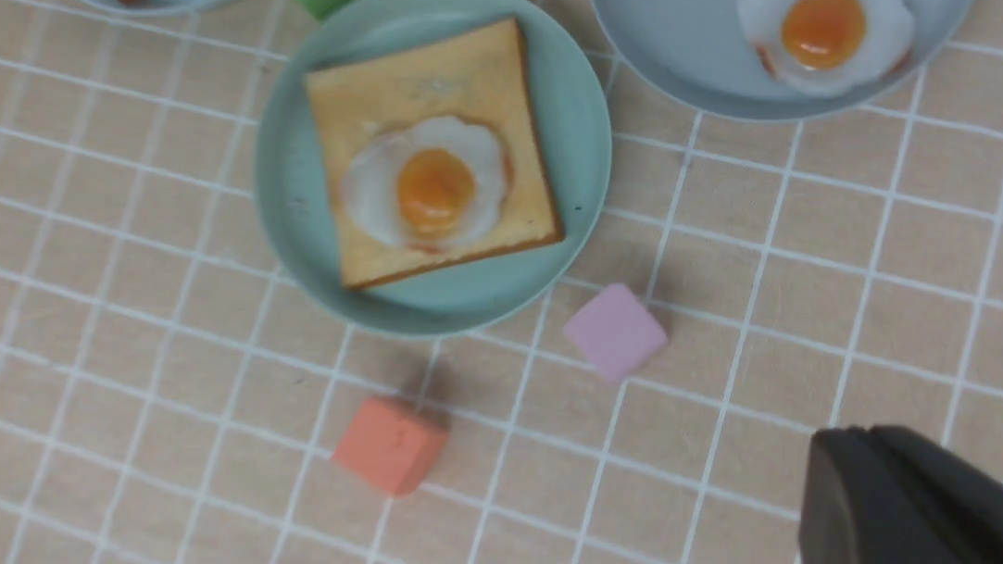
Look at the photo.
Query: More than 60 millimeters wide: is that true of the toast at [460, 77]?
Options: Yes | No
Result: Yes
Query: What width must the gripper clear to close on the sandwich at [440, 193]?
Options: 17 millimeters | 32 millimeters | 59 millimeters | 111 millimeters
Result: 111 millimeters
Query: Guess how far the sandwich at [440, 193] is from the lens.
Options: 409 millimeters | 860 millimeters | 282 millimeters | 593 millimeters
Result: 409 millimeters
